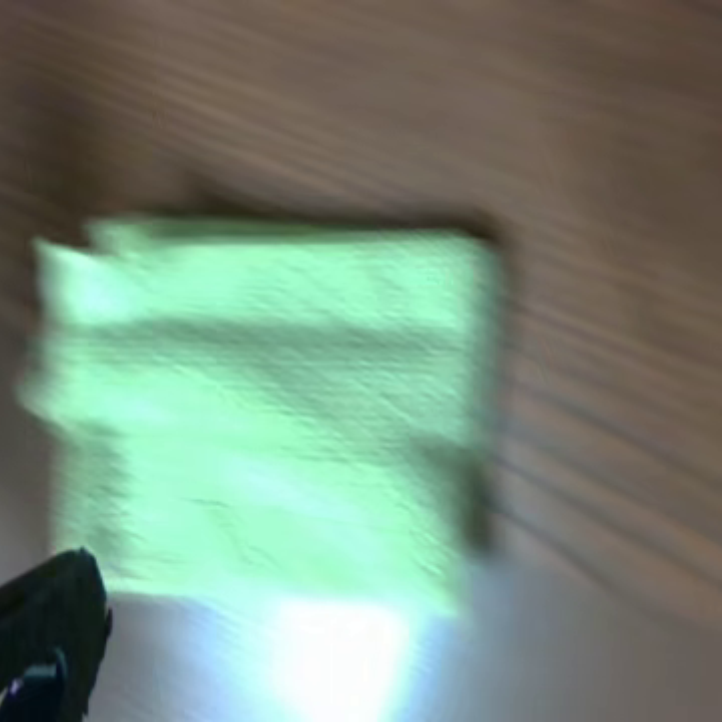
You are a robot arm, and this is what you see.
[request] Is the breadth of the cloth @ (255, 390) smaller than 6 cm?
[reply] nope
